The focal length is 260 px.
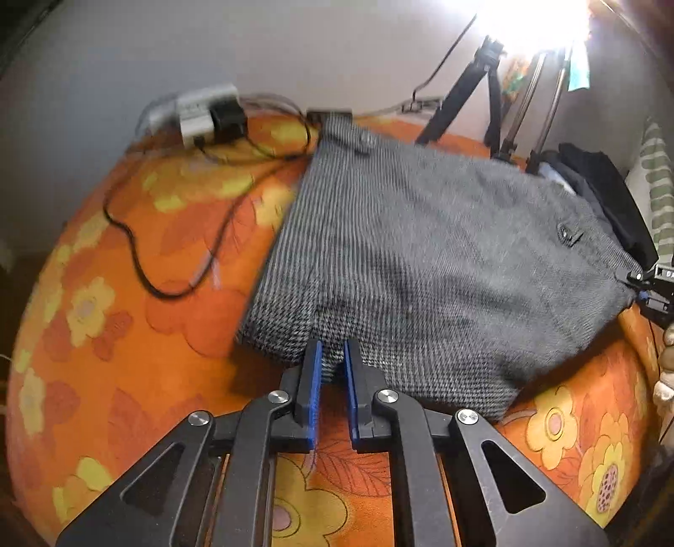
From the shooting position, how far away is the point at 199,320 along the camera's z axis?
0.495 ft

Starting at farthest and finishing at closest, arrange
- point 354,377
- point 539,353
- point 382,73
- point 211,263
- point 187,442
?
point 382,73 → point 211,263 → point 539,353 → point 354,377 → point 187,442

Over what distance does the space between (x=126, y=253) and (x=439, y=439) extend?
0.259 metres

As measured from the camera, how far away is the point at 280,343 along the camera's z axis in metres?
0.114

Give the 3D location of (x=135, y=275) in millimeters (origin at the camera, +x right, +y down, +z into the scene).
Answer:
(-160, -3, 167)

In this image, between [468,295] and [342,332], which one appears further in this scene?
[468,295]

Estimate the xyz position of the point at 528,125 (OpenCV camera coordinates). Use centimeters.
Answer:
(37.5, -29.6, 32.4)

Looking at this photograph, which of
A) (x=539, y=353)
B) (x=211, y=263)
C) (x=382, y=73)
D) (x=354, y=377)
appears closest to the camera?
(x=354, y=377)

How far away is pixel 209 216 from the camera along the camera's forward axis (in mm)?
207

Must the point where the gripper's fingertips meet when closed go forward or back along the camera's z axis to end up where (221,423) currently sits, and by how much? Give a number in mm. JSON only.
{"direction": "back", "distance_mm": 64}

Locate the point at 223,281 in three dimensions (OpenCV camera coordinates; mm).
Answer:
(-76, 2, 169)

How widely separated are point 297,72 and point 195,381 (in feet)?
1.392

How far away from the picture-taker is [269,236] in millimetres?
197

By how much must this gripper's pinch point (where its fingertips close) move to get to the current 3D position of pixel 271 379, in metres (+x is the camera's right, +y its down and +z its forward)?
(-0.034, 0.021, 0.005)

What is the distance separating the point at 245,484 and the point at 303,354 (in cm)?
7.5

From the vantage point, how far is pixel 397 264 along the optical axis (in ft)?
0.533

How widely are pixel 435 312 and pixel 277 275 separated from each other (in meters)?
0.091

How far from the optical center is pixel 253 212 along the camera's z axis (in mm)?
213

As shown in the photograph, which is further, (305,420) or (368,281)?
(368,281)

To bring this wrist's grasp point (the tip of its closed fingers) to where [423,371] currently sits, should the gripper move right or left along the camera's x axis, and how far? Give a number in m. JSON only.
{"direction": "right", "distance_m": 0.045}

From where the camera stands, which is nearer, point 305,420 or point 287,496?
point 305,420

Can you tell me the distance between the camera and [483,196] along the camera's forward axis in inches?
9.57

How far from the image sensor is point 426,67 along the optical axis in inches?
11.71

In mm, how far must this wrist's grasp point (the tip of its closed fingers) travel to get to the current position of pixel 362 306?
27

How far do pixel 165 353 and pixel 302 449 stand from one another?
11.9 cm

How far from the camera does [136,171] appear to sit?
26.1 centimetres

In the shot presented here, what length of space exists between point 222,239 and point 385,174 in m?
0.158
